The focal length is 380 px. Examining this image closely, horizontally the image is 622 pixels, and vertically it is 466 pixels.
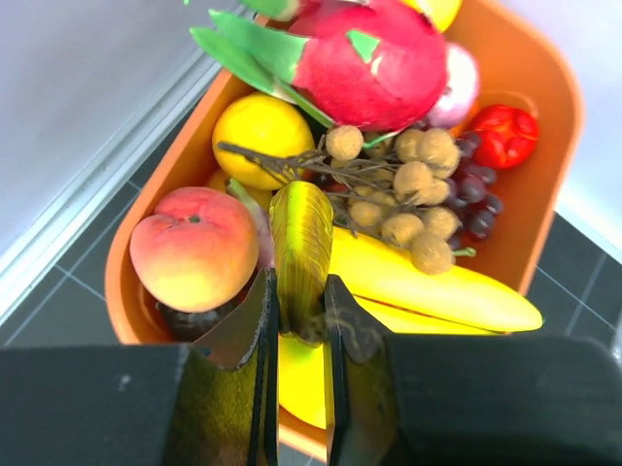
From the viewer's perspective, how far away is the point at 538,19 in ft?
1.114

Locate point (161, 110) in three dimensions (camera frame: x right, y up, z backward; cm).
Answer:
(-16.7, 13.9, -42.2)

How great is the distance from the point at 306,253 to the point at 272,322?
0.095 feet

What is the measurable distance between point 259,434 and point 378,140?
22.8 cm

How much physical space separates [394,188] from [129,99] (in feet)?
0.962

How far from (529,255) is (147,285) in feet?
0.913

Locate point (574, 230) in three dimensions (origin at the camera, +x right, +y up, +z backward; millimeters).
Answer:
(356, 6, -511)

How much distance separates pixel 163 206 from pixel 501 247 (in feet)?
0.895

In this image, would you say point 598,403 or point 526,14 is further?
point 526,14

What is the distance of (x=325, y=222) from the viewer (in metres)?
0.132

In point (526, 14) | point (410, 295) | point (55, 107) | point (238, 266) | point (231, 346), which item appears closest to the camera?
point (231, 346)

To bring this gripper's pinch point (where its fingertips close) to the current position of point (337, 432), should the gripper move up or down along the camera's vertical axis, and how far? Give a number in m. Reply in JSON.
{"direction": "down", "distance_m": 0.021}

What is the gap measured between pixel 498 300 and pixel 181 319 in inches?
8.06

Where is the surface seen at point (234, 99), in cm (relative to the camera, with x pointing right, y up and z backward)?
(-5.7, 10.1, -28.2)

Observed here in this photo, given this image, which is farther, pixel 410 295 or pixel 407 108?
pixel 407 108

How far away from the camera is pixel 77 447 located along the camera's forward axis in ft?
0.094

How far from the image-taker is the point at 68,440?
0.029m

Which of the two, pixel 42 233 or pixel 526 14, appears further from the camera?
pixel 42 233

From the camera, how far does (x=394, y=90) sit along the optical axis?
0.766ft

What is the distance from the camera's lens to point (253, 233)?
0.249 m

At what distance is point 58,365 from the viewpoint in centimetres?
3.2

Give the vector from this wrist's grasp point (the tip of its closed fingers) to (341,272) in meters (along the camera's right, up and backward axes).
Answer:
(0.019, -0.002, -0.055)

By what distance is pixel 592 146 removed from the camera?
1.370 feet

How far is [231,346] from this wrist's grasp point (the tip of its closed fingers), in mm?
74

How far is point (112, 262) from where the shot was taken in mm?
231

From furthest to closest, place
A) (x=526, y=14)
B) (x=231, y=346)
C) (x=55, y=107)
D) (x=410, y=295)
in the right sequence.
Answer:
(x=526, y=14), (x=55, y=107), (x=410, y=295), (x=231, y=346)

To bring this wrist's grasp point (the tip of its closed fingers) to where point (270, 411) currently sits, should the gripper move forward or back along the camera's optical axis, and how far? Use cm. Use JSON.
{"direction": "back", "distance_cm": 6.5}
